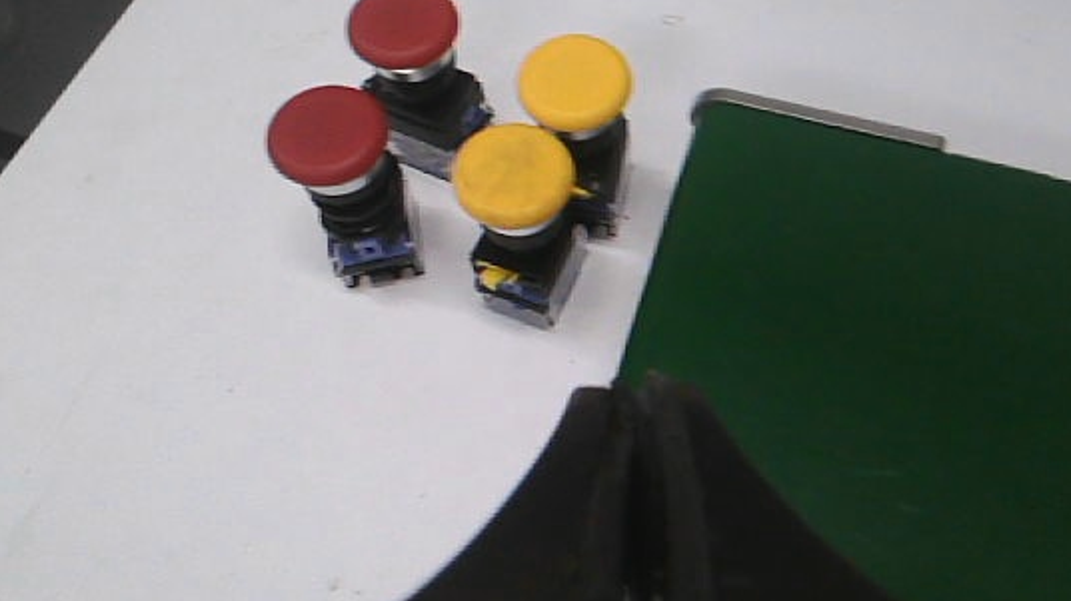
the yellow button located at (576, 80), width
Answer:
3.6 centimetres
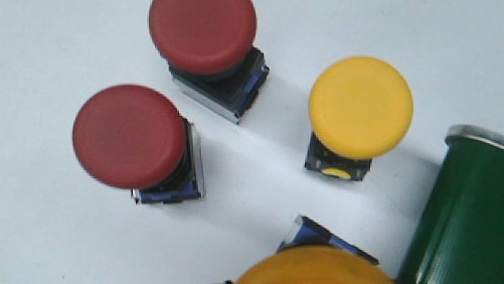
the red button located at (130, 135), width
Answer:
3.8 centimetres
